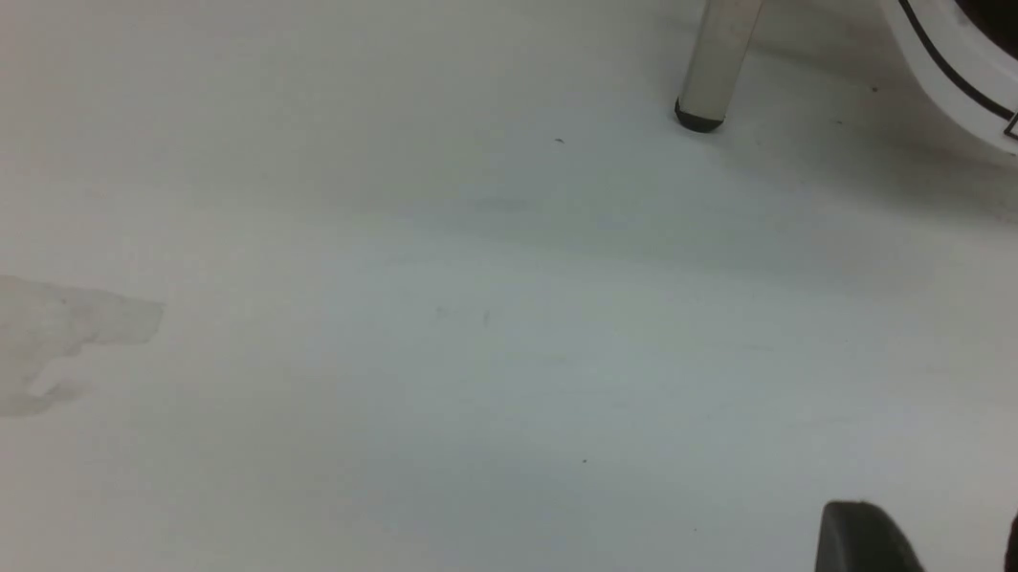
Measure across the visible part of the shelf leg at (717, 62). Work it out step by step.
Physical span ≈ 2.0 cm
Edge pixels: (692, 54), (739, 69)
Apparent span = √((739 - 692)² + (69 - 54)²) = 49 px
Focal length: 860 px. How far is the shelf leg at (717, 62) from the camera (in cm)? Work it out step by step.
Depth = focal length × physical span / apparent span = 860 × 2.0 / 49 = 35.1 cm
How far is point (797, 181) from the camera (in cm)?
37.6
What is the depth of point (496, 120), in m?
0.351
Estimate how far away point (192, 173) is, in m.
0.289
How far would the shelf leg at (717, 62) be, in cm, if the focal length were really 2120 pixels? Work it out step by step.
Depth = focal length × physical span / apparent span = 2120 × 2.0 / 49 = 86.5 cm
